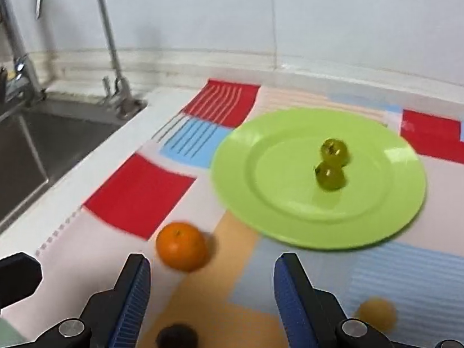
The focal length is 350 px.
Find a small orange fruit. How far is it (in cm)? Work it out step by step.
Position in the image: (183, 250)
Endpoints: (156, 246), (207, 246)
Size in pixels = 207 − 156 = 51 px
True size ≈ 4.0 cm
Depth = focal length × true size / size in pixels = 350 × 4.0 / 51 = 27.5 cm
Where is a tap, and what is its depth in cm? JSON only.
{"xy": [121, 98], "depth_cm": 51.0}
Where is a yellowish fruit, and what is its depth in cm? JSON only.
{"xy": [377, 311], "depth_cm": 19.7}
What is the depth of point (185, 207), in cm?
33.0
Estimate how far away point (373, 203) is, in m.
0.295
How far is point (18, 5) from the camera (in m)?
0.638
